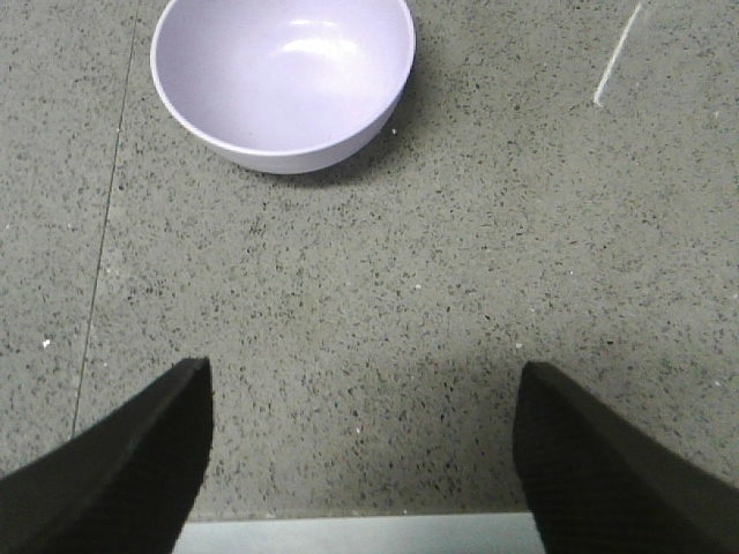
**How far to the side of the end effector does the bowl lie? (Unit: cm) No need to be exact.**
left by 5 centimeters

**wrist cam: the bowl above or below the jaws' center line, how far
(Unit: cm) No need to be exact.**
up by 4 centimeters

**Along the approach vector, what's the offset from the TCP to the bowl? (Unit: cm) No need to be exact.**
25 centimeters

